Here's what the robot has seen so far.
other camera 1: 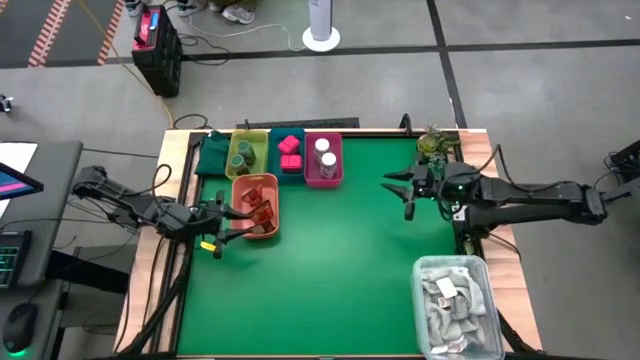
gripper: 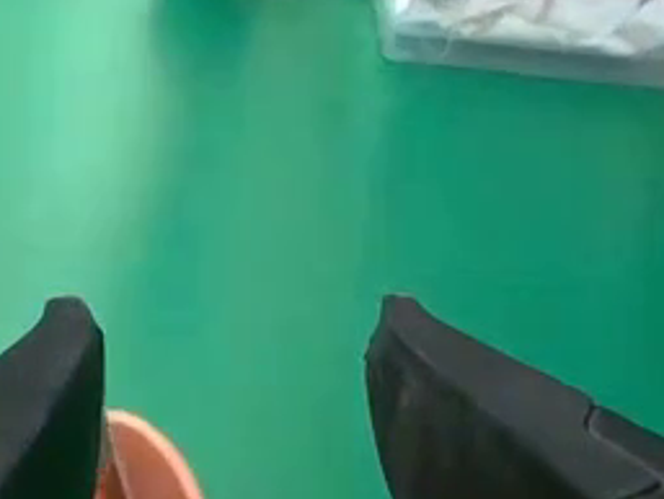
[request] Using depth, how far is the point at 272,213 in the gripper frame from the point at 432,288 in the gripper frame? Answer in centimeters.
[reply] 9.4
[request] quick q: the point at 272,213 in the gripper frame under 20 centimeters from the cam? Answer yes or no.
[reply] no
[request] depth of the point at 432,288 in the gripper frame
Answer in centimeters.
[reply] 43.6
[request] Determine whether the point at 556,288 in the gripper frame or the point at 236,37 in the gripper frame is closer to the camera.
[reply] point at 556,288 in the gripper frame
